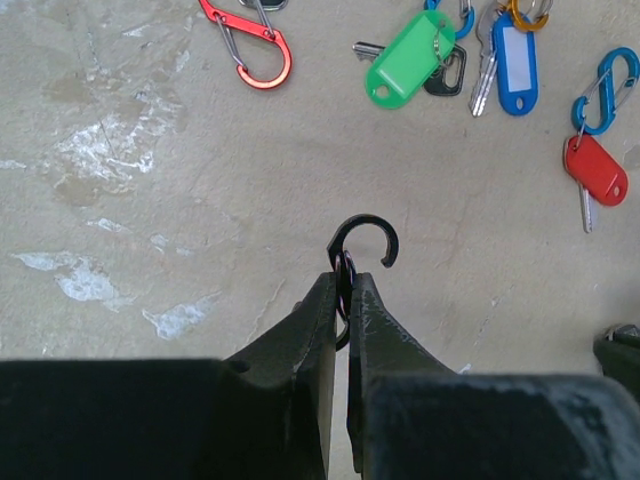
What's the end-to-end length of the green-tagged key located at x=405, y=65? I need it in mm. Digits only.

48

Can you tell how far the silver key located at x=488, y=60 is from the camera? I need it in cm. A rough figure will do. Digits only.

21

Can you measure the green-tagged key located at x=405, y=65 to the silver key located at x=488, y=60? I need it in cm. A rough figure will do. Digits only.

4

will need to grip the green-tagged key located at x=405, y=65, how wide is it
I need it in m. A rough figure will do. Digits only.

0.02

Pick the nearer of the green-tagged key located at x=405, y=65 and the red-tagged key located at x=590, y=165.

green-tagged key

